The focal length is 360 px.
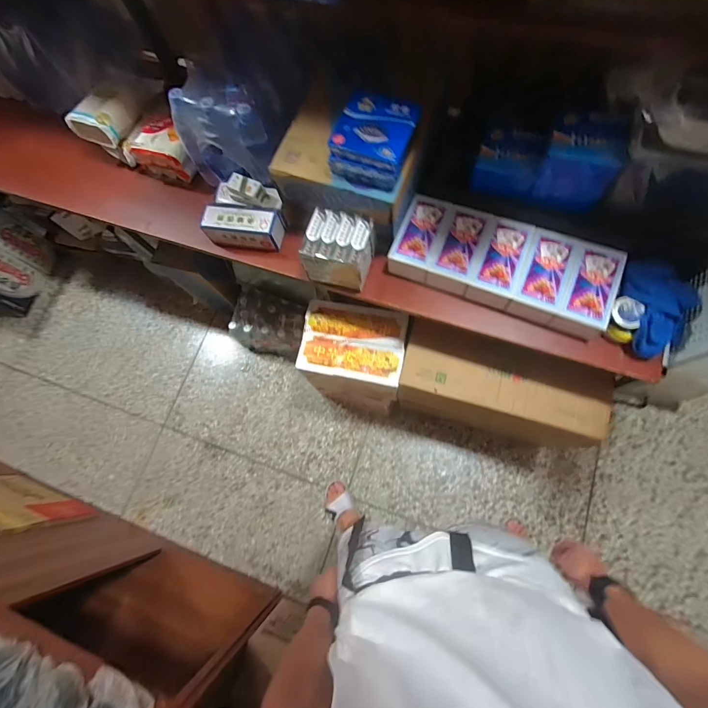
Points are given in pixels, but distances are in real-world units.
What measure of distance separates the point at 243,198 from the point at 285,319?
23.37 inches

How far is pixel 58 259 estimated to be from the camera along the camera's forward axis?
5.428 ft

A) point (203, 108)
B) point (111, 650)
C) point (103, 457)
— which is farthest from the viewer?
point (103, 457)

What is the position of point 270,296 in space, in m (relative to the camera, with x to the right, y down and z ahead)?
(-0.341, -0.232, 1.473)

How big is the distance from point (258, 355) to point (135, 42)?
1.12m

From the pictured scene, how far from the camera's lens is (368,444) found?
1.51 m

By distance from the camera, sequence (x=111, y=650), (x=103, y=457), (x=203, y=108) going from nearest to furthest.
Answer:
1. (x=203, y=108)
2. (x=111, y=650)
3. (x=103, y=457)

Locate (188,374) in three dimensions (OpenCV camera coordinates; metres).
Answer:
(-0.749, 0.093, 1.645)

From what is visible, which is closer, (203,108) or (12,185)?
(203,108)

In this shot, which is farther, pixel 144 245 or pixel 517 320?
pixel 144 245

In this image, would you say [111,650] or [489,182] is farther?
[111,650]

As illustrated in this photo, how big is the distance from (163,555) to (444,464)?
1.11 m

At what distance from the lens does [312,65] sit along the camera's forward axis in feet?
2.77

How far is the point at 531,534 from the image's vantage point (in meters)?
1.39

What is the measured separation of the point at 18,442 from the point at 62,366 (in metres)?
0.35

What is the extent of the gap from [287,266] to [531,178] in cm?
62.2

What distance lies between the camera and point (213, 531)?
1434mm

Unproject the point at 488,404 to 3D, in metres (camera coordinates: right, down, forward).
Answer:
(0.373, 0.140, 1.007)

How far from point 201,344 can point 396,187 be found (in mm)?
1246

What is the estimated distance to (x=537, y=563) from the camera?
1.793 ft

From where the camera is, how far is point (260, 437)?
1546 mm

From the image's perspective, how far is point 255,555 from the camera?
1401 mm

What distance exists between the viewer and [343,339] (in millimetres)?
1089
